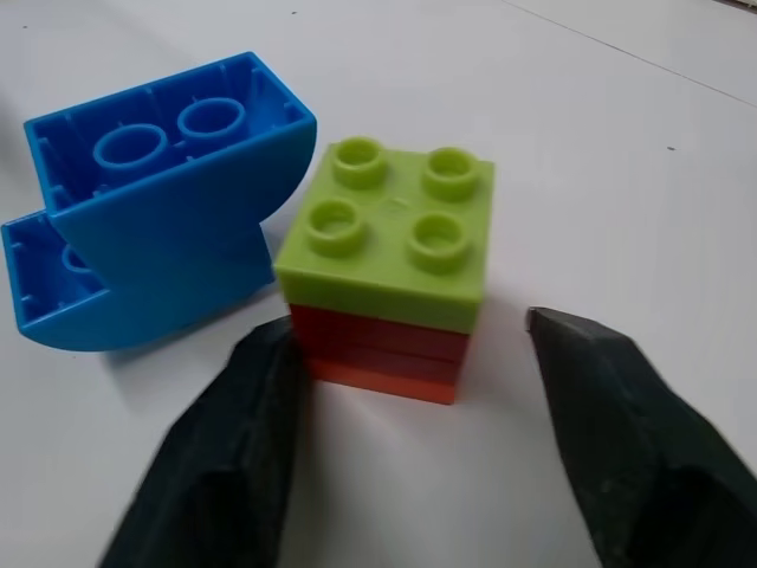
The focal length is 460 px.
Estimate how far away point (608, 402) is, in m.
0.068
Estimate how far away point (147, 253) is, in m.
0.086
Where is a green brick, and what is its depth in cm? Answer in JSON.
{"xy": [392, 231], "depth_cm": 7.7}
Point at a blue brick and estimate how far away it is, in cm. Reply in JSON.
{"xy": [154, 236], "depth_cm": 8.4}
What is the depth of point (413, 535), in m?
0.082
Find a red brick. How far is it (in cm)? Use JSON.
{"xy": [380, 344], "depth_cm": 8.3}
